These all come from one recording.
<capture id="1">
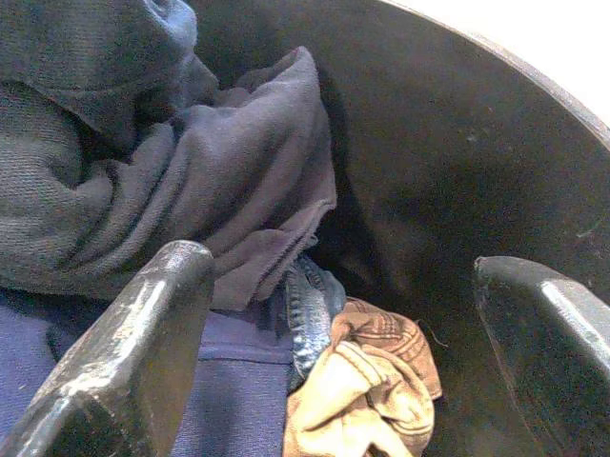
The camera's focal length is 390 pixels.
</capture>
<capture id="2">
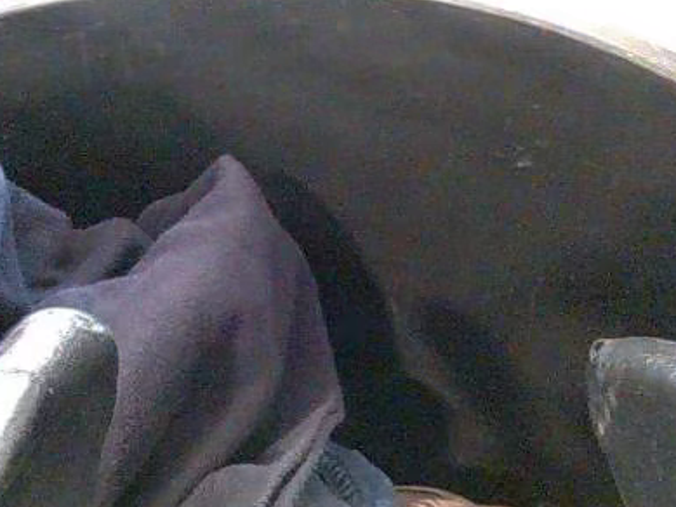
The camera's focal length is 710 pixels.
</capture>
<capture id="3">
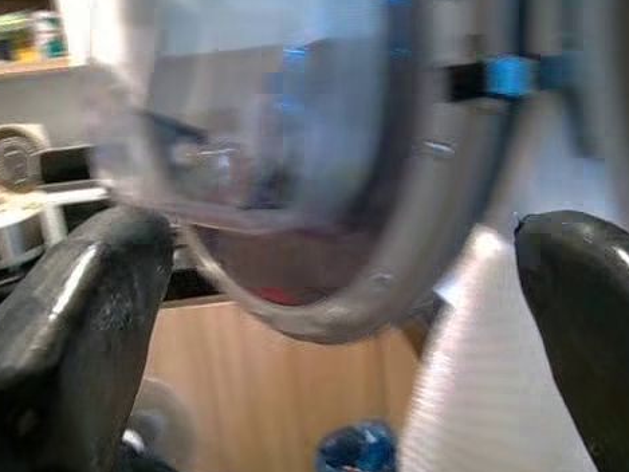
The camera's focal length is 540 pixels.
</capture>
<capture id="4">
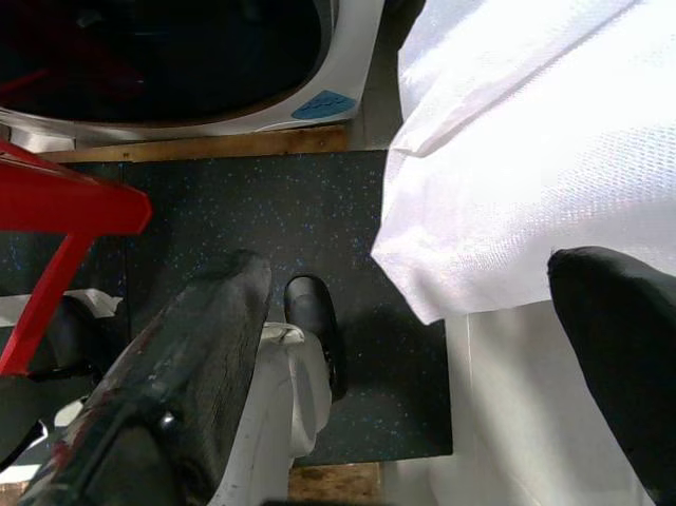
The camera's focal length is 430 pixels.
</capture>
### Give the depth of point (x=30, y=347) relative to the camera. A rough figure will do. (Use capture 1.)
It's 12 cm away.

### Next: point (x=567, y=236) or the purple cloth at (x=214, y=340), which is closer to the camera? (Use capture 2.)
Should be the purple cloth at (x=214, y=340).

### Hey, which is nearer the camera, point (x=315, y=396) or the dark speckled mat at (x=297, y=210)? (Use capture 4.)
Point (x=315, y=396) is closest.

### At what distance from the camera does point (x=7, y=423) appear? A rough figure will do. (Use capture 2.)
I'd say 6 cm.

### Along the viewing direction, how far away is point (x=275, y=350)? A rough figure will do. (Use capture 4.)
28 cm from the camera.

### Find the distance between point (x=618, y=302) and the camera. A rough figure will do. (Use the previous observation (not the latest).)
The camera is 7 cm from point (x=618, y=302).

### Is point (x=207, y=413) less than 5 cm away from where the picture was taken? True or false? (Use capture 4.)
False

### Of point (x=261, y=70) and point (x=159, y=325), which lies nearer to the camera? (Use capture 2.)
It looks like point (x=159, y=325) is nearer.

